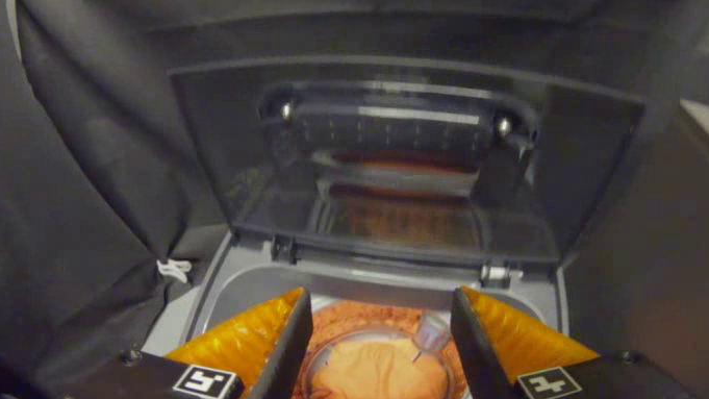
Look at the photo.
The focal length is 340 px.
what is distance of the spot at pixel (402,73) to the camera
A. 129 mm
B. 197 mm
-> B
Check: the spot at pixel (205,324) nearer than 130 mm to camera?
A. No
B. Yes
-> A
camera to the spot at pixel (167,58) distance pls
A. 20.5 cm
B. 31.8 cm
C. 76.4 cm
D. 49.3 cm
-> D
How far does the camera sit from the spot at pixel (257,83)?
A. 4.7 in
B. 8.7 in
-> B
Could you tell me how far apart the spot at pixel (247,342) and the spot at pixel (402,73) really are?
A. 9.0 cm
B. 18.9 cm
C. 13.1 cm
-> B
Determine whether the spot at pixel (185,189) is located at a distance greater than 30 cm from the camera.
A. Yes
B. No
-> A
